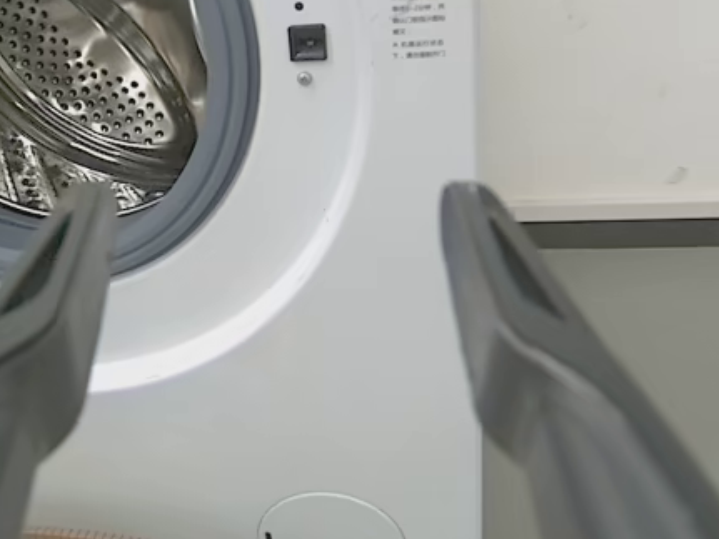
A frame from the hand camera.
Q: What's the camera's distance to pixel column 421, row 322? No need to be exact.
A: 55 cm
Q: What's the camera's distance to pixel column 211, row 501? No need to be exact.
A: 65 cm
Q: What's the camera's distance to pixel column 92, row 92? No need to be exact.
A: 89 cm
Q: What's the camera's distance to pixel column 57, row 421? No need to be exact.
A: 9 cm
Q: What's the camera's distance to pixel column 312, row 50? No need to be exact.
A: 47 cm
